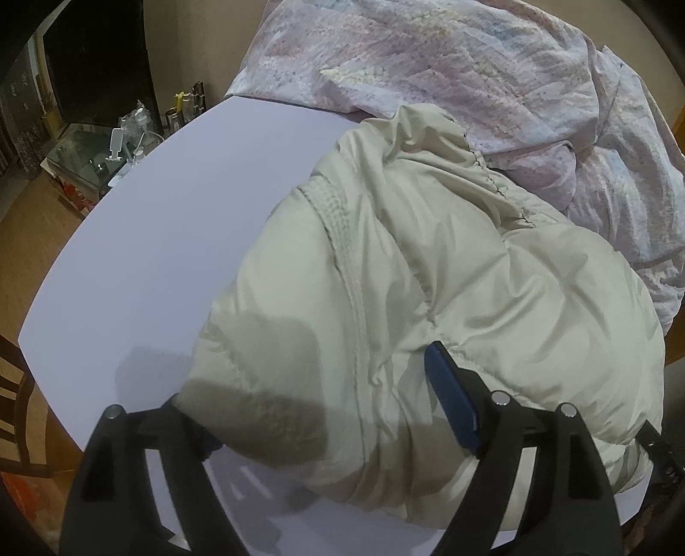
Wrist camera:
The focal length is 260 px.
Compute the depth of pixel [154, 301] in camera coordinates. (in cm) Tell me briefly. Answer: Pixel [154, 301] has a depth from the camera of 16.4 cm.
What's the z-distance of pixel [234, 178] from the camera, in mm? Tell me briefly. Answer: Along the camera's viewing axis, pixel [234, 178] is 231 mm out.
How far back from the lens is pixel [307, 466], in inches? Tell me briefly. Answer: From where the picture was taken, pixel [307, 466] is about 3.1 in away.
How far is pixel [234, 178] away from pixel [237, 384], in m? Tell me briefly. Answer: A straight line from pixel [234, 178] to pixel [237, 384] would be 0.218 m long.
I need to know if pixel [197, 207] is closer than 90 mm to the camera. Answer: No.
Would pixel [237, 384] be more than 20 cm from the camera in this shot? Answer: No.
